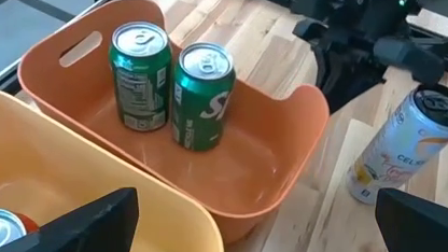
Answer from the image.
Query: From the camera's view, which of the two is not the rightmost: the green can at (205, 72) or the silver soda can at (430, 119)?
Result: the green can
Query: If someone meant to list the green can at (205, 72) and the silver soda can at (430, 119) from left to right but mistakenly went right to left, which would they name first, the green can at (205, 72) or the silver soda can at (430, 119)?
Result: the silver soda can
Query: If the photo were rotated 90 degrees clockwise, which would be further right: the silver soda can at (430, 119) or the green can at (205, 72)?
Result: the green can
